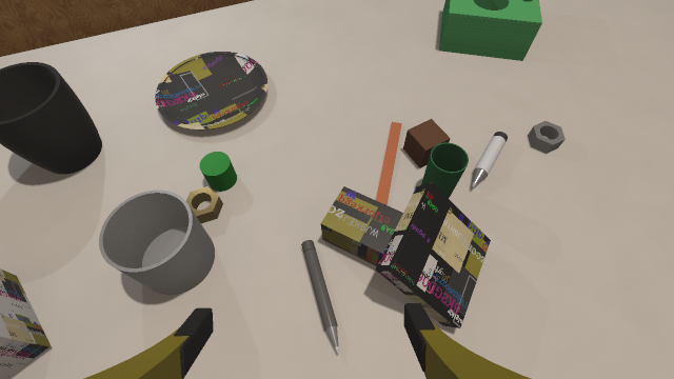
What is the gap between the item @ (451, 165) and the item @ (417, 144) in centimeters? ~1.3 cm
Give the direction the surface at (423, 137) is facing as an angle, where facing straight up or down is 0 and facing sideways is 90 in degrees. ~1 degree
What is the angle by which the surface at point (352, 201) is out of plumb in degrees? ~90 degrees
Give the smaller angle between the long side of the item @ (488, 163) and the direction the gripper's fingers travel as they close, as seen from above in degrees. ~55 degrees
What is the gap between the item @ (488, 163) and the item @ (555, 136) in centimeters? ~3.0 cm
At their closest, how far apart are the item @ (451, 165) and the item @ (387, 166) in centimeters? ~3.3 cm
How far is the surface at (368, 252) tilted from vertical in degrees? ~1 degree
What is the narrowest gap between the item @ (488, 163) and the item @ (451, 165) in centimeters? ~2.0 cm
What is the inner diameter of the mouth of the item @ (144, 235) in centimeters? ~7.0 cm
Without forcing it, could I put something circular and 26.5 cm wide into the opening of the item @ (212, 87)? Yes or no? no
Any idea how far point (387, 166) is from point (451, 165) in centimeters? ~7.1 cm
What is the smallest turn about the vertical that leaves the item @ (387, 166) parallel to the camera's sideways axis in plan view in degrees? ~77 degrees
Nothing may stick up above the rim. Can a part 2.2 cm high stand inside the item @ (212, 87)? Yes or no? no
